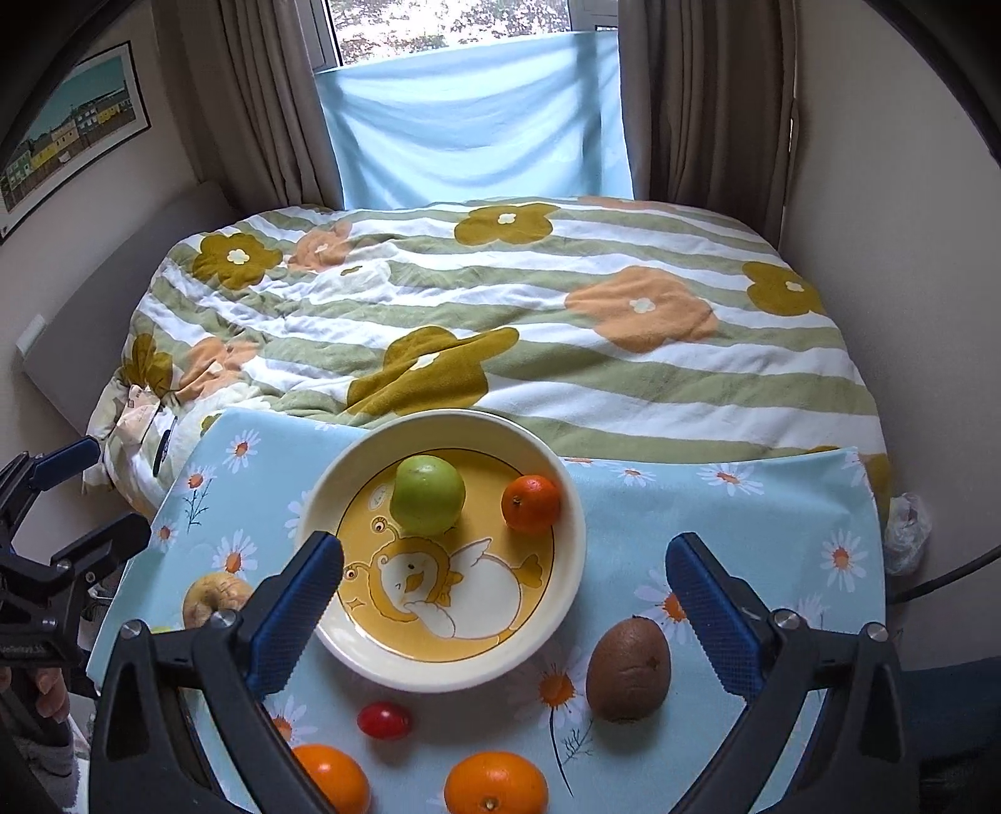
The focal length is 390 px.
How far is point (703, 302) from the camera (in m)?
0.65
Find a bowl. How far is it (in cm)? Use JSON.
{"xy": [446, 612], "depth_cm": 23.0}
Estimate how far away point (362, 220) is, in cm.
101.4
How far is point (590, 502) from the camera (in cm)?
27.3
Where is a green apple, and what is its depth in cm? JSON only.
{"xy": [429, 490], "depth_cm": 23.5}
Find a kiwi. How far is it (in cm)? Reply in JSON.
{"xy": [630, 659], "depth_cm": 17.5}
